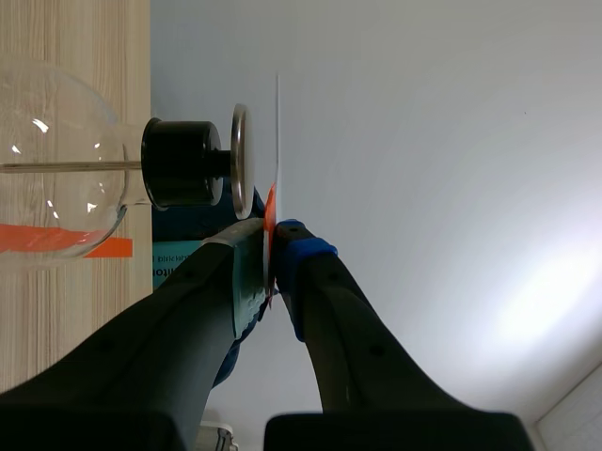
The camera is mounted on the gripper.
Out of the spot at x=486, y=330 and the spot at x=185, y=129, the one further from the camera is the spot at x=486, y=330.
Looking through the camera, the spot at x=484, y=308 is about 141.6 cm away.
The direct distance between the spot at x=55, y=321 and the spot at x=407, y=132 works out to 84.0 cm.
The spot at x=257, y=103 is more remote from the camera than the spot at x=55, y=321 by 58.7 cm.
